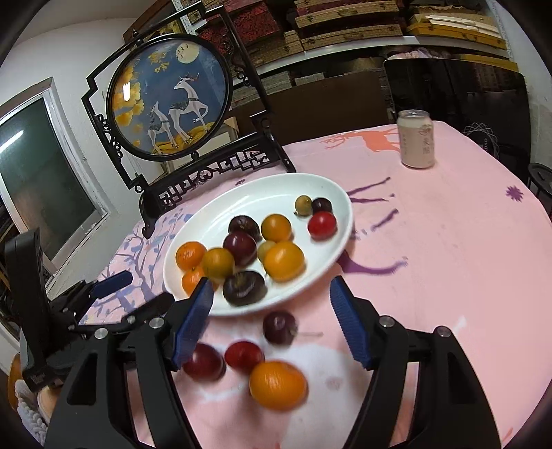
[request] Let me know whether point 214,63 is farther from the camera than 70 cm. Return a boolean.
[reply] false
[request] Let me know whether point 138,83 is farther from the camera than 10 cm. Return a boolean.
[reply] true
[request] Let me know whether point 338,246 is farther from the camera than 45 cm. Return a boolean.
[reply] false
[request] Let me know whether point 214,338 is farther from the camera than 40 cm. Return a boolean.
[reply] false
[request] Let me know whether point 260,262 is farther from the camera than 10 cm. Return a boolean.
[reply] true
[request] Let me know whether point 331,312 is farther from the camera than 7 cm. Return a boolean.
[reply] true
